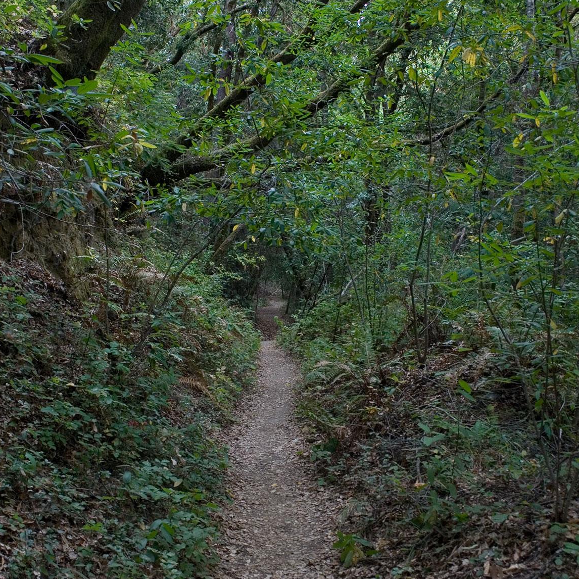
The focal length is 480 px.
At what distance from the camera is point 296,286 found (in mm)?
28804

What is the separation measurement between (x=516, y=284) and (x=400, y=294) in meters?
7.46

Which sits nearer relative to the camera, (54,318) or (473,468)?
(473,468)

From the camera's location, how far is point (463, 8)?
570 centimetres

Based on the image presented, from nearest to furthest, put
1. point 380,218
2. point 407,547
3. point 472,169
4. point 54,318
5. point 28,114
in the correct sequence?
point 28,114, point 472,169, point 407,547, point 54,318, point 380,218

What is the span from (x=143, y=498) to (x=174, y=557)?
776mm

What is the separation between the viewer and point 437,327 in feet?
28.7

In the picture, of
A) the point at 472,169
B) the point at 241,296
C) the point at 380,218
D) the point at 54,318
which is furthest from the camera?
the point at 241,296

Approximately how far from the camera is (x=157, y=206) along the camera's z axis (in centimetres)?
629

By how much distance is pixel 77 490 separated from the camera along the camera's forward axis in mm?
4623

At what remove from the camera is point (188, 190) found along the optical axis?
7.43 m

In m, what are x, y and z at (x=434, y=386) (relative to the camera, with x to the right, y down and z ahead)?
(2.14, 1.43, 7.22)

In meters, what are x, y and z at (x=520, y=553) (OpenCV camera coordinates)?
(1.82, 2.09, 3.89)

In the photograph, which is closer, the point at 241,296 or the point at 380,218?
the point at 380,218

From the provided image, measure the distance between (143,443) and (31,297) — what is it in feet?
7.88

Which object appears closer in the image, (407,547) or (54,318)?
(407,547)

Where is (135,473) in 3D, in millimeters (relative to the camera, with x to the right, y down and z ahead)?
(-1682, 2003, 5296)

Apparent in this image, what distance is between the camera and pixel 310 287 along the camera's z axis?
79.7 ft

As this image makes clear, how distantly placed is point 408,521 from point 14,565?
142 inches

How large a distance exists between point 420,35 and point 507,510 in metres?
6.13

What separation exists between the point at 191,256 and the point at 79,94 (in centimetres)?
427

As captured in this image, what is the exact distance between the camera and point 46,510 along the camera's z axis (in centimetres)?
411

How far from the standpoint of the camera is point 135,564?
418 cm
